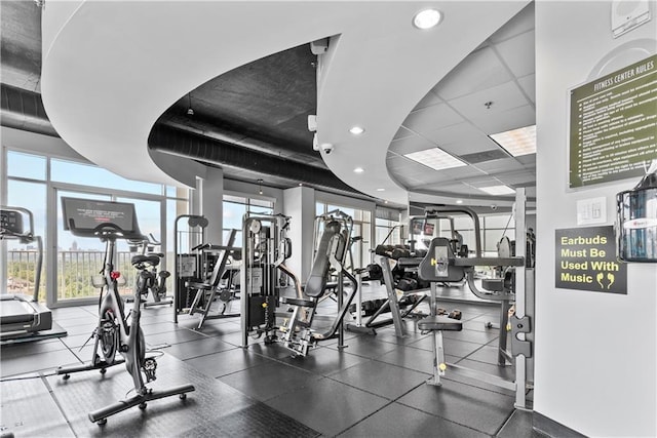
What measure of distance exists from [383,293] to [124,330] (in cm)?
736

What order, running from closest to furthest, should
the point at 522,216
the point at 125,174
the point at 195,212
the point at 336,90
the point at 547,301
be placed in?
the point at 547,301, the point at 522,216, the point at 336,90, the point at 125,174, the point at 195,212

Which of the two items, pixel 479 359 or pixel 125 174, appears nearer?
pixel 479 359

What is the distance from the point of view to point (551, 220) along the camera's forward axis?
2.27m

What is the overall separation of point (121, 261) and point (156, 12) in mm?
7481

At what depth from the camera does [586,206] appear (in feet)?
6.80

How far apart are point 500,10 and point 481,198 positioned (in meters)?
9.91

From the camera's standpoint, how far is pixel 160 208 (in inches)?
352

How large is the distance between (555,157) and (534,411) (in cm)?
171

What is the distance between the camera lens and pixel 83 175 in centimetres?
768

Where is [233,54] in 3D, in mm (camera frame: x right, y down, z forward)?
(-852, -1474, 3117)

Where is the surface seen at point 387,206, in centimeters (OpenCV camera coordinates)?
(280, -59, 1650)

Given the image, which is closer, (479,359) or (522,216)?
(522,216)

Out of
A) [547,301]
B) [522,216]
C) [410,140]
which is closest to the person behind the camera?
[547,301]

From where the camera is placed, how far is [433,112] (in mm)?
4746

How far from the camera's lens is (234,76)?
4.64 meters

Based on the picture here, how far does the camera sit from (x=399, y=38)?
113 inches

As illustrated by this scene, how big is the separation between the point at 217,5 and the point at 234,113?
11.4 ft

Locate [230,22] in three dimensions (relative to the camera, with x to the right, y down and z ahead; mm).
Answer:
(-745, -1498, 2641)

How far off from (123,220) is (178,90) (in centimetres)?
154

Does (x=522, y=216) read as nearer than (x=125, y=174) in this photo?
Yes

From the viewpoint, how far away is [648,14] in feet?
5.96

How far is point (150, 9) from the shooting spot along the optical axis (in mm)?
2529
